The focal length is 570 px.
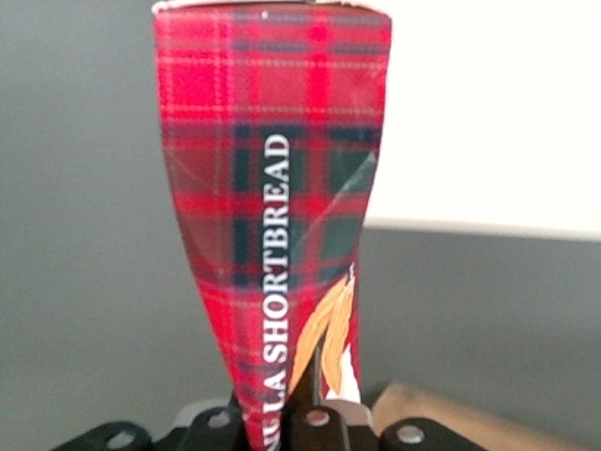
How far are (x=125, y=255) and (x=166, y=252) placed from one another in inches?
1.34

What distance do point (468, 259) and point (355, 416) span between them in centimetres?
42.5

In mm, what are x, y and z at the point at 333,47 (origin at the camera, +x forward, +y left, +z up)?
(88, -5, 28)

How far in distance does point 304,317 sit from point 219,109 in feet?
0.138

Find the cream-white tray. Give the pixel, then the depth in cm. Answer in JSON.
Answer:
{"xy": [535, 60], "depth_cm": 47.8}

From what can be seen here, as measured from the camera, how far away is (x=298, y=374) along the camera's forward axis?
0.116 metres

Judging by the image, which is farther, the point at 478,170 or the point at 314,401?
the point at 478,170

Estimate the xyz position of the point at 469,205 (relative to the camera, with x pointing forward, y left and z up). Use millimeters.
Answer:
(512, -154, 18)

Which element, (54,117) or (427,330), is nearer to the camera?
(54,117)

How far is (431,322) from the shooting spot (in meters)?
0.545

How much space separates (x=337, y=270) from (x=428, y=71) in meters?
0.402

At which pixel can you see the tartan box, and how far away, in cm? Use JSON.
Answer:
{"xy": [277, 180], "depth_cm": 9.5}

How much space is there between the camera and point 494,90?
1.581 ft

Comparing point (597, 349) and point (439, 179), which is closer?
point (439, 179)

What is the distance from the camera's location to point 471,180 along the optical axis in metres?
0.505

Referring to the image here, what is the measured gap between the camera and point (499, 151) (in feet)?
1.639

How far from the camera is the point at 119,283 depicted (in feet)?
1.629

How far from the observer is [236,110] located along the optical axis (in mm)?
91

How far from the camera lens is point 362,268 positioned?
0.520m
